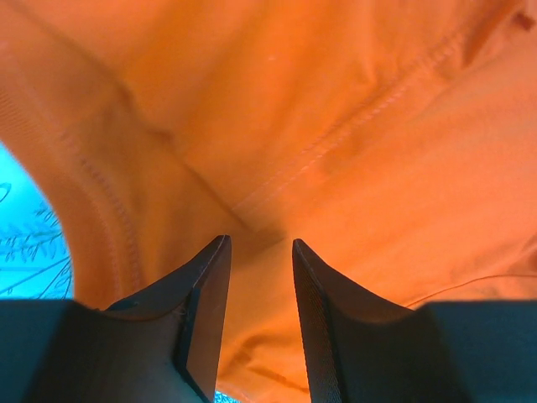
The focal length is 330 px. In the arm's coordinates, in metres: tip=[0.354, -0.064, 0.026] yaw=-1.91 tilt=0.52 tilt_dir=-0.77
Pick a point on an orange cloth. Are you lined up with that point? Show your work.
Orange cloth: at (364, 129)
Going straight down, the gripper lands at: (255, 235)
Error right in the picture ≈ 0.046 m
Error up in the picture ≈ 0.050 m
Picture right, in the arm's axes = (cos(yaw), sin(yaw)) = (cos(-1.91), sin(-1.91)) = (-0.333, -0.943)
Picture up, in the arm's axes = (-sin(yaw), cos(yaw)) = (0.943, -0.333)
Move = error right * picture right + error up * picture up = 0.046 * (-0.333, -0.943) + 0.050 * (0.943, -0.333) = (0.032, -0.060) m
New position = tip + move = (0.354, -0.064) + (0.032, -0.060) = (0.386, -0.124) m
Length of the move = sqrt(0.032^2 + (-0.060)^2) = 0.068 m
Lined up (within 0.02 m)? 0.068 >= 0.02, so no
